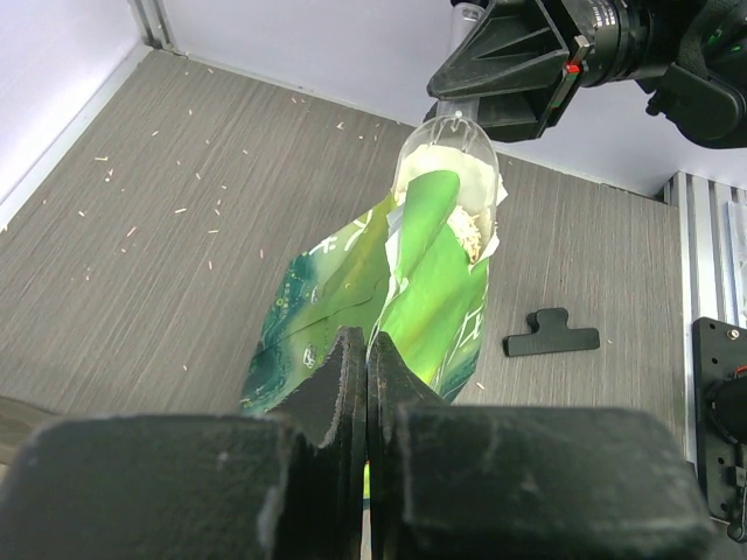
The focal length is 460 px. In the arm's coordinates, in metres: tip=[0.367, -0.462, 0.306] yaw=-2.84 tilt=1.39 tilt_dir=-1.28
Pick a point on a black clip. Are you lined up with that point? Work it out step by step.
Black clip: pixel (551, 335)
Where the gripper would land if it went straight down: (343, 463)
Offset right in the image ≈ 0.205 m
Offset up in the image ≈ 0.120 m
Image right, in the arm's axes = (cos(yaw), sin(yaw)) = (cos(-2.84), sin(-2.84)) = (-0.955, -0.297)
Image up, in the arm's axes = (-sin(yaw), cos(yaw)) = (0.297, -0.955)
Move = offset right · image right + offset up · image up = 0.205 · (-0.955, -0.297) + 0.120 · (0.297, -0.955) = (-0.160, -0.175) m
Target = tip + move = (0.367, -0.462) + (-0.160, -0.175) = (0.207, -0.637) m
Length of the move = √((-0.160)² + (-0.175)²) = 0.237 m
Lined up (within 0.02 m)? 0.237 ≥ 0.02, so no
